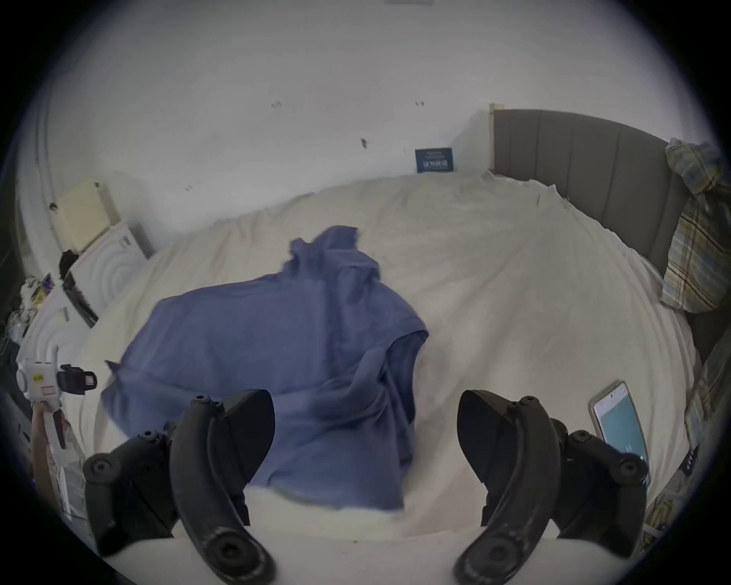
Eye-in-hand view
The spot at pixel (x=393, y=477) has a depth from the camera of 0.129 m.
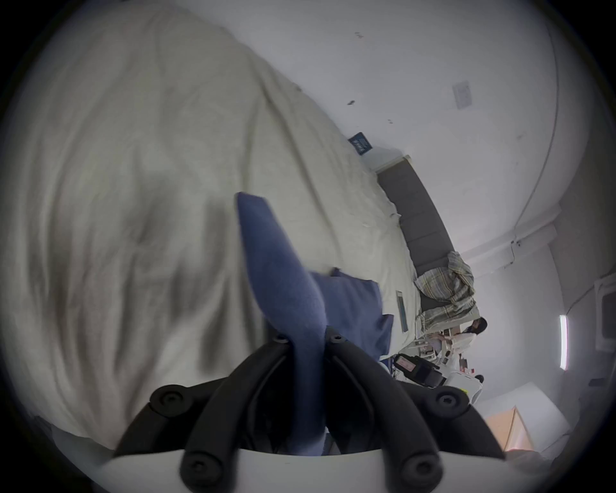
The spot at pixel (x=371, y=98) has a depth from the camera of 0.821 m.
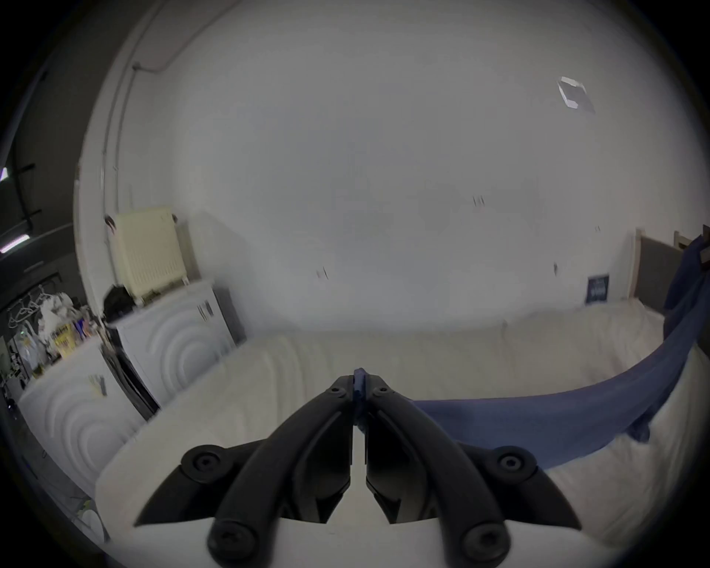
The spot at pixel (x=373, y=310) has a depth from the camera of 0.857 m.
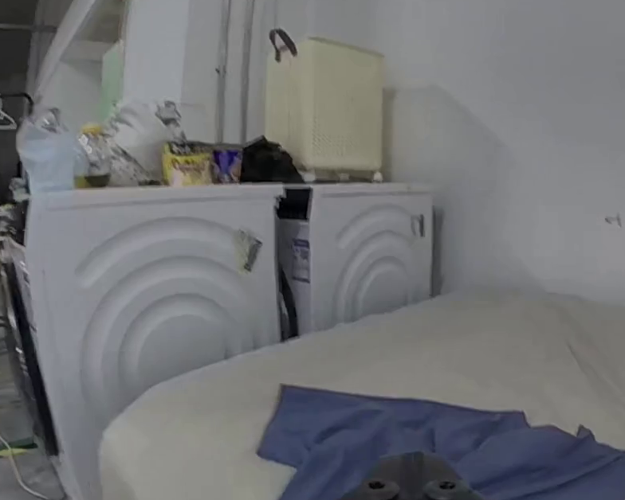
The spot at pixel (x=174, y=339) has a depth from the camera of 0.916 m.
